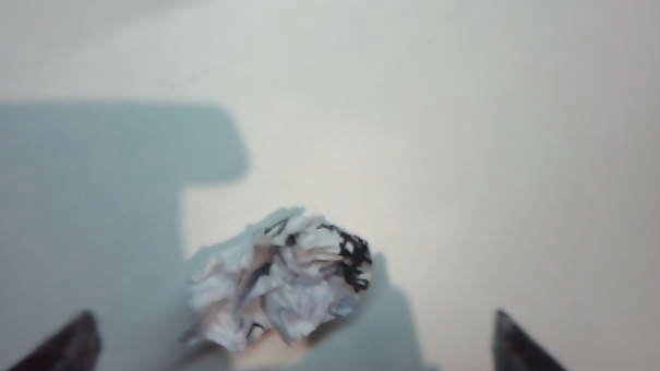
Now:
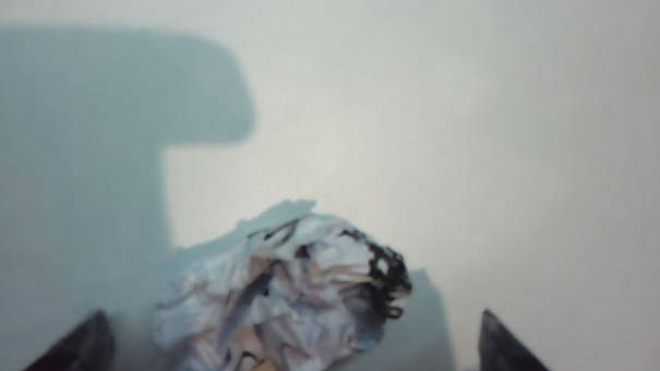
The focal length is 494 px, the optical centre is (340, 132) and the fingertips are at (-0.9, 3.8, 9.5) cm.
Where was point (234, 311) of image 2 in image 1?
[245, 291]
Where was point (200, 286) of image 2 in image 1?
[218, 267]
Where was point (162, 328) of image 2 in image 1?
[192, 297]
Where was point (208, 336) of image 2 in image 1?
[226, 306]
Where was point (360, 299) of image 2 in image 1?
[337, 275]
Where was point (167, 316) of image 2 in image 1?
[196, 289]
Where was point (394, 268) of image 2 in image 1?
[359, 249]
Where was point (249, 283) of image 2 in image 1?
[255, 268]
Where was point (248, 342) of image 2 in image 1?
[256, 315]
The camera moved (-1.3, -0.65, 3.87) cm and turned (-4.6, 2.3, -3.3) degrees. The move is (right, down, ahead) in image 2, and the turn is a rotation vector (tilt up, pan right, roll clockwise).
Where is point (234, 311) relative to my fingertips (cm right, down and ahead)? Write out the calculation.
Same point in image 1: (245, 291)
Lens distortion: small
Without the rotation = (245, 291) rotated by (4.6, -2.3, 3.3) degrees = (219, 243)
Parallax in y = 243 − 311 = -68 px
Pixels from centre = 243 − 132 = 111 px
Depth = (focal length × move down − pixels from centre × move ahead) / parallax = (494 × (-0.65) − 111 × 3.87) / (-68) = (-321.1 − 429.57) / (-68) = -750.67 / (-68) = 11.0 cm
Right of the camera = (x − centre x) × depth / focal length = (234 − 340) × 11.0 / 494 = -2.4 cm
Down from the camera = (y − centre y) × depth / focal length = (311 − 132) × 11.0 / 494 = 4.0 cm
Offset = (right, down, depth) − fingertips = (-2.4, 4.0, 11.0) − (-0.9, 3.8, 9.5) = (-1.5, 0.2, 1.5) cm
Between the fingers? maybe
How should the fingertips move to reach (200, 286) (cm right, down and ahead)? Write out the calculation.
Same point in image 1: (218, 267)
Lens distortion: small
Without the rotation = (218, 267) rotated by (4.6, -2.3, 3.3) degrees = (193, 219)
Parallax in y = 219 − 286 = -67 px
Pixels from centre = 219 − 132 = 87 px
Depth = (focal length × move down − pixels from centre × move ahead) / parallax = (494 × (-0.65) − 87 × 3.87) / (-67) = (-321.1 − 336.69) / (-67) = -657.79 / (-67) = 9.8 cm
Right of the camera = (x − centre x) × depth / focal length = (200 − 340) × 9.8 / 494 = -2.8 cm
Down from the camera = (y − centre y) × depth / focal length = (286 − 132) × 9.8 / 494 = 3.1 cm
Offset = (right, down, depth) − fingertips = (-2.8, 3.1, 9.8) − (-0.9, 3.8, 9.5) = (-1.9, -0.7, 0.3) cm
Between the fingers? maybe
